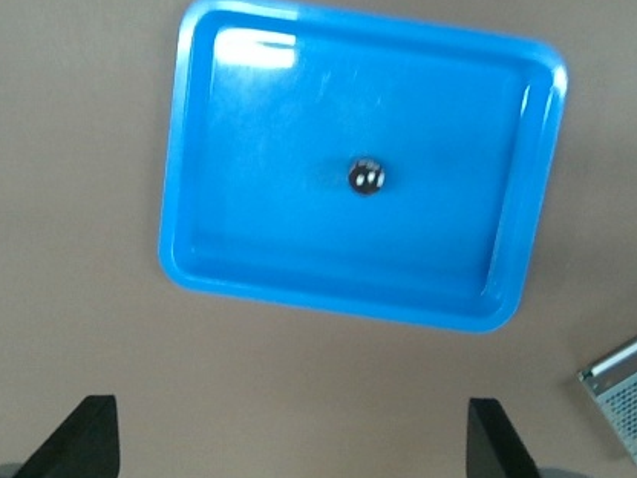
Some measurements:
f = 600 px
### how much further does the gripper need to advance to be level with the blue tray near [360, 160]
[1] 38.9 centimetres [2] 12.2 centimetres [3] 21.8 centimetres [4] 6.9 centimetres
[1] 38.9 centimetres

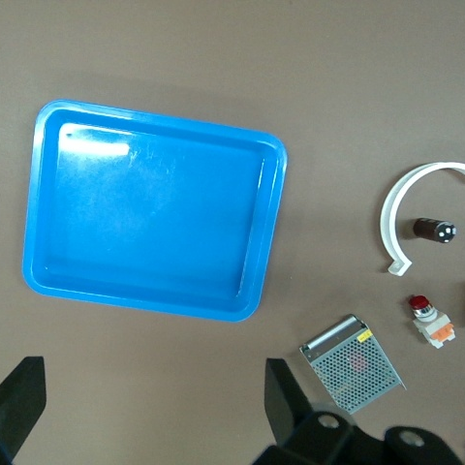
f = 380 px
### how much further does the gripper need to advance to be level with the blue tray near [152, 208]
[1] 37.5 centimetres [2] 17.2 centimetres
[1] 37.5 centimetres

